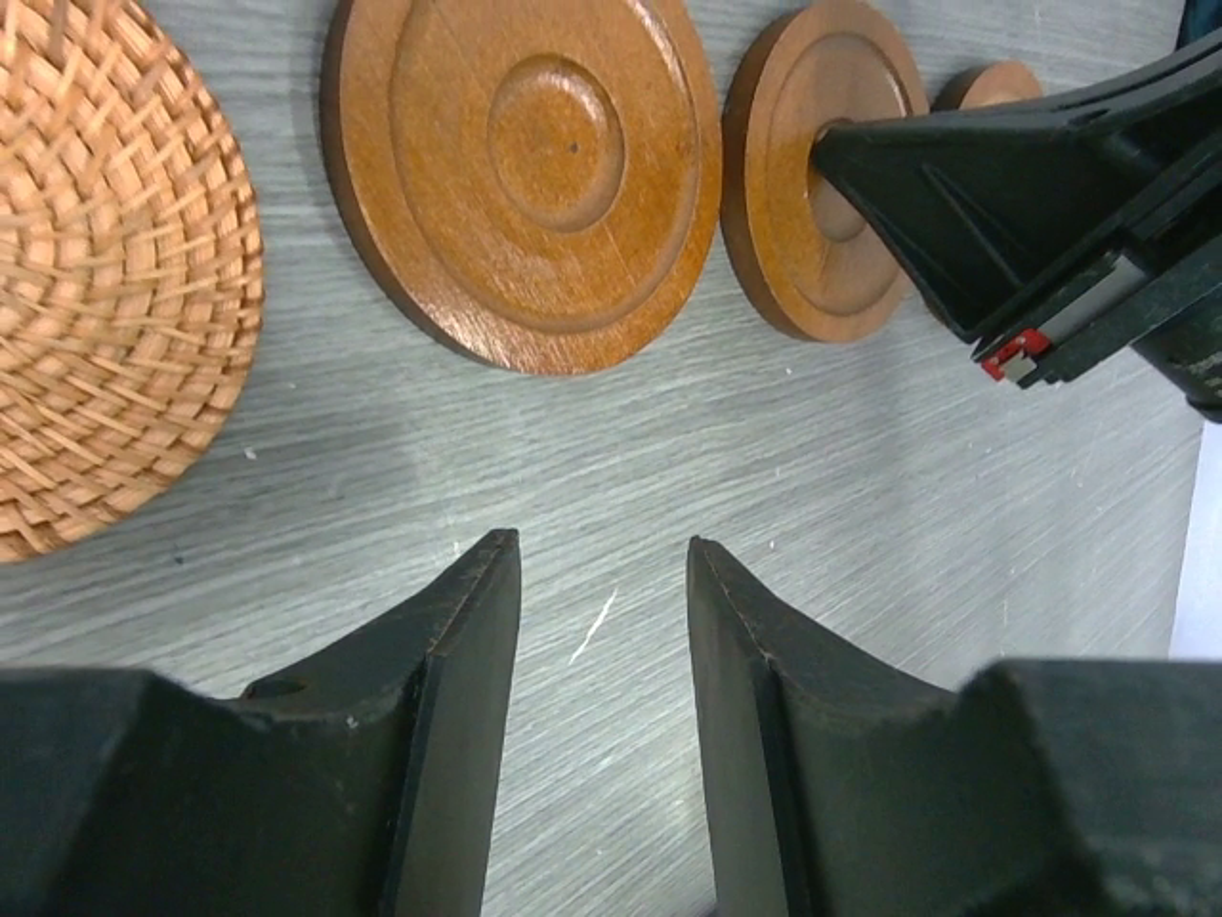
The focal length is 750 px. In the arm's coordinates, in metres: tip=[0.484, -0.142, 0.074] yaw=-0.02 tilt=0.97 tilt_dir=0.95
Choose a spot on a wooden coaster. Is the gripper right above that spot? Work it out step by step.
Wooden coaster: pixel (524, 148)
Where the gripper would land: (467, 504)
Error right in the picture: about 0.011 m
Error up in the picture: about 0.086 m
Picture right, in the arm's axes = (cos(yaw), sin(yaw)) = (cos(-0.02), sin(-0.02)) = (1.000, -0.020)
Picture up, in the arm's axes = (-sin(yaw), cos(yaw)) = (0.020, 1.000)
Move = error right * picture right + error up * picture up = 0.011 * (1.000, -0.020) + 0.086 * (0.020, 1.000) = (0.013, 0.086) m
Target = tip + move = (0.484, -0.142) + (0.013, 0.086) = (0.497, -0.056) m
Distance to move = sqrt(0.013^2 + 0.086^2) = 0.087 m
Lined up (within 0.02 m)? 0.087 >= 0.02, so no
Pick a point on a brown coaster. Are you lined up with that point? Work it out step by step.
Brown coaster: pixel (128, 220)
Where the gripper would land: (467, 504)
Error right in the picture: about -0.071 m
Error up in the picture: about 0.060 m
Picture right, in the arm's axes = (cos(yaw), sin(yaw)) = (cos(-0.02), sin(-0.02)) = (1.000, -0.020)
Picture up, in the arm's axes = (-sin(yaw), cos(yaw)) = (0.020, 1.000)
Move = error right * picture right + error up * picture up = -0.071 * (1.000, -0.020) + 0.060 * (0.020, 1.000) = (-0.070, 0.061) m
Target = tip + move = (0.484, -0.142) + (-0.070, 0.061) = (0.414, -0.081) m
Distance to move = sqrt((-0.070)^2 + 0.061^2) = 0.093 m
Lined up (within 0.02 m)? 0.093 >= 0.02, so no
